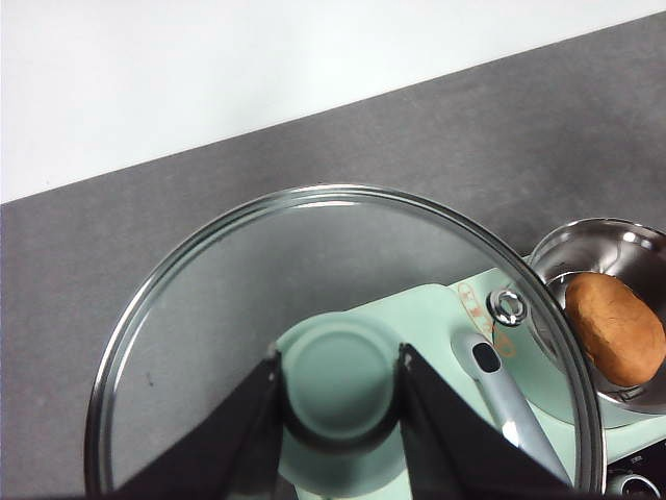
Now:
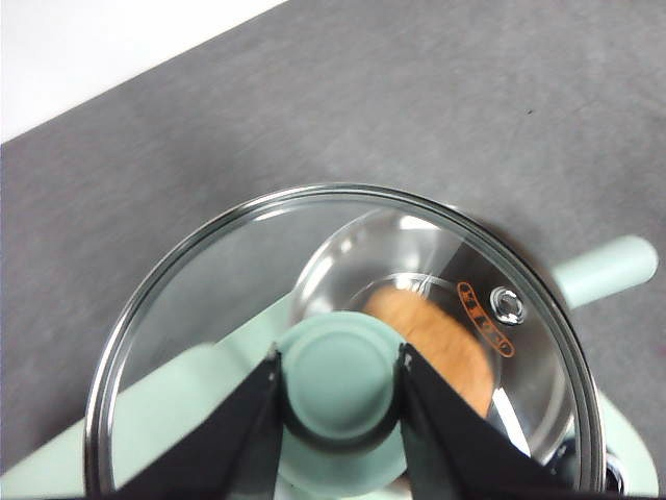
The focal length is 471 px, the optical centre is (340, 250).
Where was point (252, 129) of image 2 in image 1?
[463, 149]
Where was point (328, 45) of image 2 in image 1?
[533, 96]
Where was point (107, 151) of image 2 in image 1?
[355, 144]
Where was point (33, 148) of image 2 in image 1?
[304, 131]
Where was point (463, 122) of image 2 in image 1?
[639, 178]
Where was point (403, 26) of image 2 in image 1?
[597, 93]
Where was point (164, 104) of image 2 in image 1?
[400, 118]
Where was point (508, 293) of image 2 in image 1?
moved
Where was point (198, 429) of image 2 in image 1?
on the gripper
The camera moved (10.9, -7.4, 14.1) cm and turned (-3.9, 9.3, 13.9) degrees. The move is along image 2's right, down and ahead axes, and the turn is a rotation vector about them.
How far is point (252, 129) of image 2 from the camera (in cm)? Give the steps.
Match in image 1: (463, 149)
Lens distortion: small
Without the rotation = (463, 149) rotated by (3.9, -9.3, -13.9) degrees = (355, 101)
Disparity in x = 355 − 252 = 103 px
Pixels from centre = 355 − 340 = 15 px
Depth = (focal length × move right − pixels from centre × move ahead) ÷ disparity = (471 × 10.9 − 15 × 14.1) ÷ 103 = (5133.9 − 211.5) ÷ 103 = 4922.4 ÷ 103 = 47.8 cm
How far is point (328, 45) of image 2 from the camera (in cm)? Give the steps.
Match in image 1: (533, 96)
Lens distortion: small
Without the rotation = (533, 96) rotated by (3.9, -9.3, -13.9) degrees = (408, 35)
Disparity in x = 408 − 328 = 80 px
Pixels from centre = 408 − 340 = 68 px
Depth = (focal length × move right − pixels from centre × move ahead) ÷ disparity = (471 × 10.9 − 68 × 14.1) ÷ 80 = (5133.9 − 958.8) ÷ 80 = 4175.1 ÷ 80 = 52.2 cm
